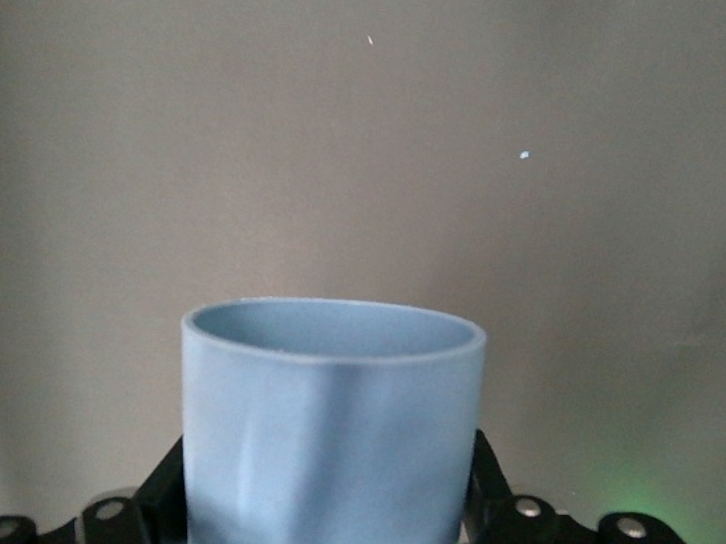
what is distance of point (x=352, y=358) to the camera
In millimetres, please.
101 millimetres.
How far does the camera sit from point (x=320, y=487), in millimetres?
106 millimetres.
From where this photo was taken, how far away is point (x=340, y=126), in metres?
0.432 metres.
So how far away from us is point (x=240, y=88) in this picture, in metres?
0.421 metres.
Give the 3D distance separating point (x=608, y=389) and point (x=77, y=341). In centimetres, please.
57.0 centimetres.
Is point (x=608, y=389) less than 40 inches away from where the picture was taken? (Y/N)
Y.
